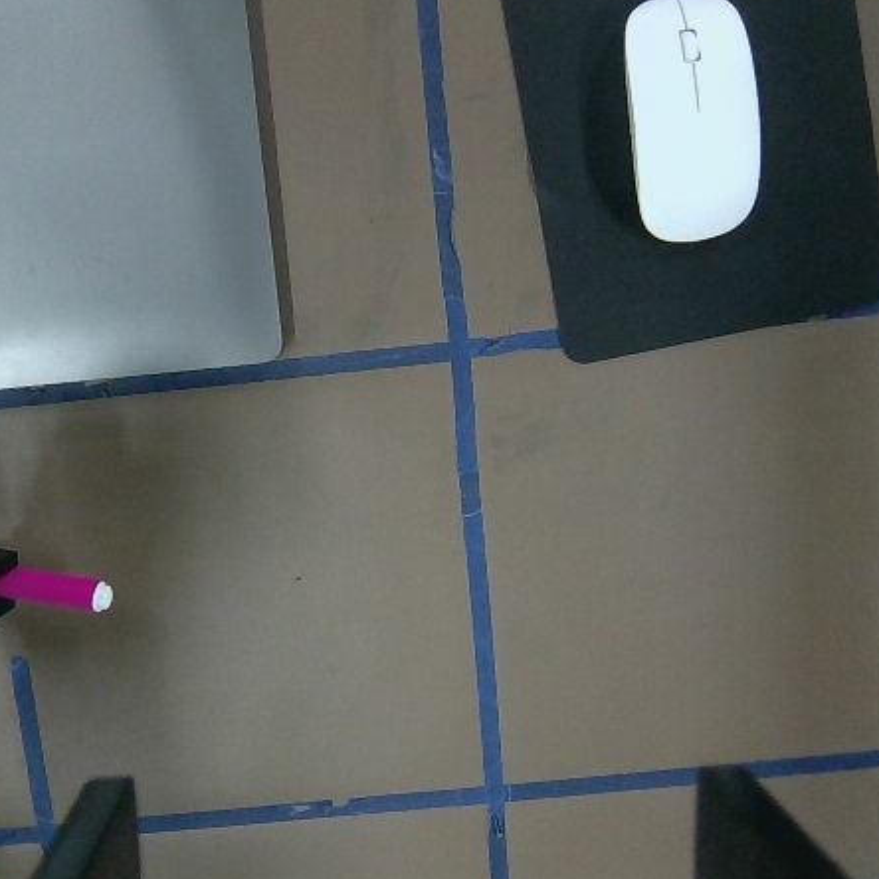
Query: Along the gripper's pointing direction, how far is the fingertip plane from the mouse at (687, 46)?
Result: 0.282 meters
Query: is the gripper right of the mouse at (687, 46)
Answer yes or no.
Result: no
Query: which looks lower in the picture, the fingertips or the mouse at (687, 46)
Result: the fingertips
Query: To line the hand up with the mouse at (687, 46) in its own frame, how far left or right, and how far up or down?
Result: right by 0.144 meters and up by 0.216 meters
